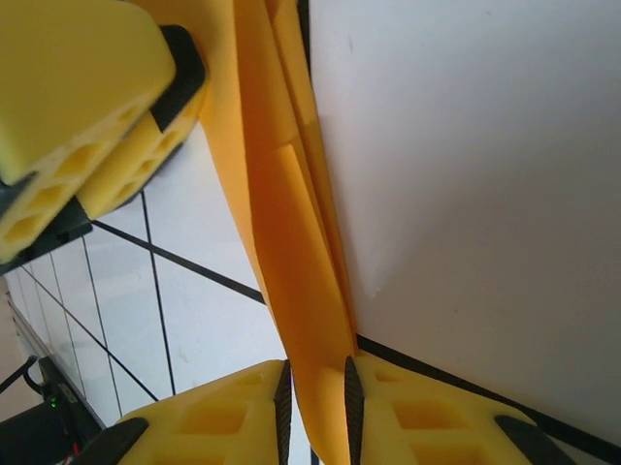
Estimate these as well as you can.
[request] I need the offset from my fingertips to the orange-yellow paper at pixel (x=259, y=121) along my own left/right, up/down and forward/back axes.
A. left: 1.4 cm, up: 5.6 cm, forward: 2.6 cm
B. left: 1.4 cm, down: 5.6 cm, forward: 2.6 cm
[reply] A
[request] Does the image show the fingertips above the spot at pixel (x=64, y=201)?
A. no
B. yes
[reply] A
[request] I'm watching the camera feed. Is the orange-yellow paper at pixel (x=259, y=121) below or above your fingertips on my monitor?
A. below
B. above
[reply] B
